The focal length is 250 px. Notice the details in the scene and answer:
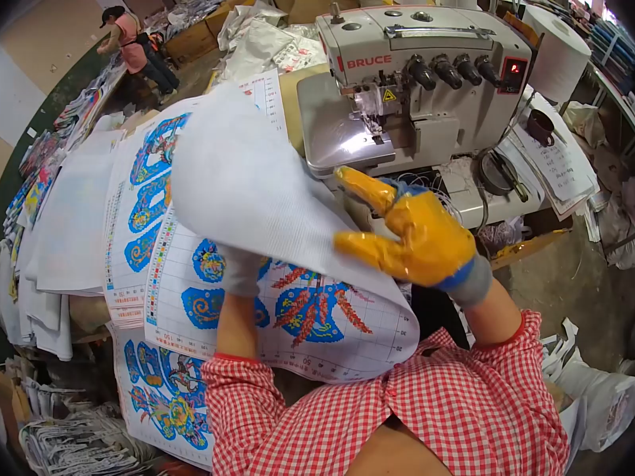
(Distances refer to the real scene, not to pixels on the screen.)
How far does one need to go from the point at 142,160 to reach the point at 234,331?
55.4 cm

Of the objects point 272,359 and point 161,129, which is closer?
point 272,359

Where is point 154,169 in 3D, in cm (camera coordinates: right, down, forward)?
(-40.5, -16.9, 49.9)

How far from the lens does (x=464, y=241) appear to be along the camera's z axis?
7.26 inches

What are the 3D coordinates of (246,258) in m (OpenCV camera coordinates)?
(-0.089, 0.026, 0.300)

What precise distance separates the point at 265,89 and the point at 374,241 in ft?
1.817

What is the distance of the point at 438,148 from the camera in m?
0.344

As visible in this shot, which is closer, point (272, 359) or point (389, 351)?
point (389, 351)

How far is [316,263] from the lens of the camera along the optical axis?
26.1 centimetres

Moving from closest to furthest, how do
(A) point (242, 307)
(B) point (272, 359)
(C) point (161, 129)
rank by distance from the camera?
(A) point (242, 307)
(B) point (272, 359)
(C) point (161, 129)

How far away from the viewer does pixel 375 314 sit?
0.374 metres

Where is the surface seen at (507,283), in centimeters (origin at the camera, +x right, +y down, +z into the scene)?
(92.4, 22.4, 92.0)

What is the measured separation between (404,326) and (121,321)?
62.0cm

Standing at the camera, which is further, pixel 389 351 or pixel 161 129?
pixel 161 129

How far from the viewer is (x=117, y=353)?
64.7 cm

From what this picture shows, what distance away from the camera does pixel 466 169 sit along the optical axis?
0.364 m

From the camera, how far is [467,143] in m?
0.344

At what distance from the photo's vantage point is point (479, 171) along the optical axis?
34.0 cm

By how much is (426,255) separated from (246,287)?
226mm

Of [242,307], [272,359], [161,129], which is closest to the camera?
[242,307]

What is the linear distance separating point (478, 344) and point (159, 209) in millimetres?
631

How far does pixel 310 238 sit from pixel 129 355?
90.5 cm

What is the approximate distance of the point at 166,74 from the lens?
1.897 meters
